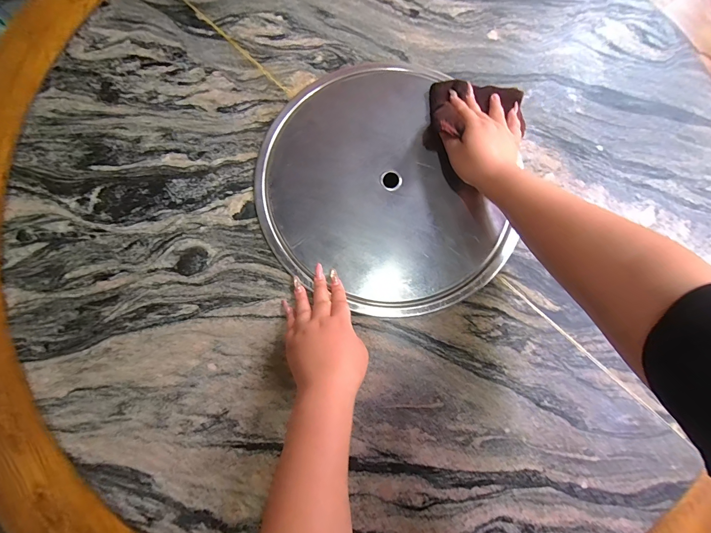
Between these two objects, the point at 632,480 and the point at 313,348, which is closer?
the point at 313,348

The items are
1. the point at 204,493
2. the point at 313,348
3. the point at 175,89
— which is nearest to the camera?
the point at 313,348

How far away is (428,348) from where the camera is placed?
0.43 meters

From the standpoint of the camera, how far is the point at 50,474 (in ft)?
1.30

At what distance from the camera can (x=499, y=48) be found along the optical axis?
20.45 inches

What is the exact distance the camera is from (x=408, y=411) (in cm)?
41.9

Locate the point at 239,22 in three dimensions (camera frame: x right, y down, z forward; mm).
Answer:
(-187, -391, 517)

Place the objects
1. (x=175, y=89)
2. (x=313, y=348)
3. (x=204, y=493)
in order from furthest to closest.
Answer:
(x=175, y=89) → (x=204, y=493) → (x=313, y=348)

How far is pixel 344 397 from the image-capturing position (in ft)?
1.08

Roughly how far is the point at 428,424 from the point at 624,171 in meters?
0.47

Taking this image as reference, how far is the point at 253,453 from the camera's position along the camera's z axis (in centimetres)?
40.5

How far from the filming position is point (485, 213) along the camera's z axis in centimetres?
47.0

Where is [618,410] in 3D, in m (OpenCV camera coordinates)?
(0.350, 0.191, 0.429)

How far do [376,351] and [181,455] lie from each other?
27.4 cm

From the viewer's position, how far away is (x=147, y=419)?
0.41 m

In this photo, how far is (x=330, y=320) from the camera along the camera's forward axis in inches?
14.97

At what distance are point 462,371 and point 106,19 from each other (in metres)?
0.76

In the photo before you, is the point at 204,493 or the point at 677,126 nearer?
the point at 204,493

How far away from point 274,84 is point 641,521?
0.78 m

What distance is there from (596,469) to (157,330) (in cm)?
59.8

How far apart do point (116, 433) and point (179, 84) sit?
1.632 feet

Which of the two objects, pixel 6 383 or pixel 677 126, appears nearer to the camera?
pixel 6 383

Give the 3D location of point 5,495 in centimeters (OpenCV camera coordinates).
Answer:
(-41.9, 27.4, 38.6)
